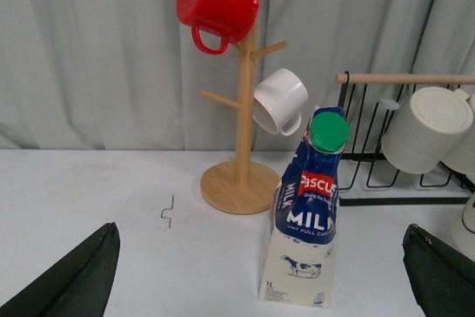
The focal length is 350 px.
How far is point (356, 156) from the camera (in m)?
0.61
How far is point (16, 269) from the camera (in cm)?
40.4
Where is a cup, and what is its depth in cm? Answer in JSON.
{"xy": [218, 0], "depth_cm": 35.2}
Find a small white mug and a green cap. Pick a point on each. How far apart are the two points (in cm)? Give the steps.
Small white mug: at (429, 125), depth ~ 41.1 cm
Green cap: at (329, 134), depth ~ 26.6 cm
Offset in the image plane ~ 16.5 cm
Depth offset = 41.1 - 26.6 = 14.5 cm
Distance = sqrt(offset in the image plane**2 + depth offset**2) = sqrt(16.5**2 + 14.5**2) = 22.0 cm
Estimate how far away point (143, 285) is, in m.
0.39
